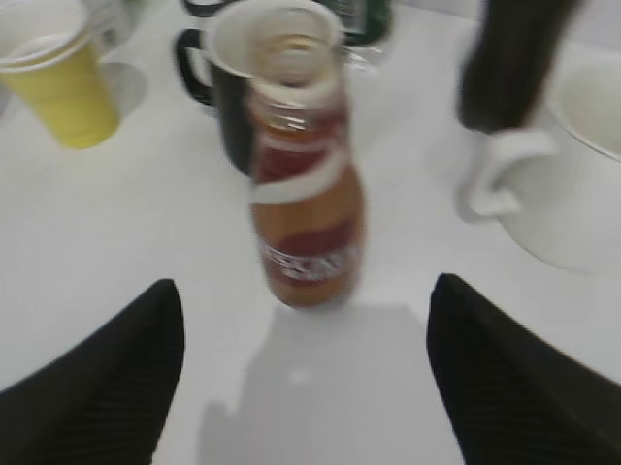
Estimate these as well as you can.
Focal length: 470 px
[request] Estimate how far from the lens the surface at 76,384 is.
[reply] About 7.4 centimeters.
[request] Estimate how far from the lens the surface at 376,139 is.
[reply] About 30.9 centimeters.
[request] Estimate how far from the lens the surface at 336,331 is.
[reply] About 23.6 centimeters.
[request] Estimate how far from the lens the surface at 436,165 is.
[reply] About 29.4 centimeters.
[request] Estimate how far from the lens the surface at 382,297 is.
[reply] About 24.5 centimeters.
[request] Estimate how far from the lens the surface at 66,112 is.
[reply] About 30.6 centimeters.
